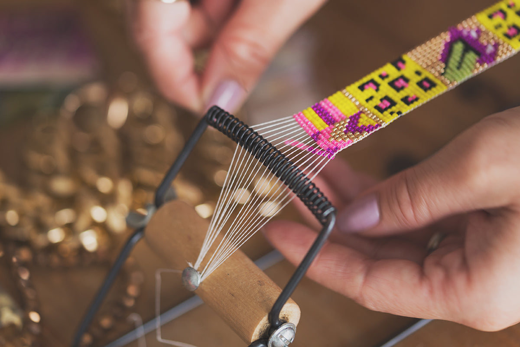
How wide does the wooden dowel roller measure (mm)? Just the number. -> 20
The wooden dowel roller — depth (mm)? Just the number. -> 238
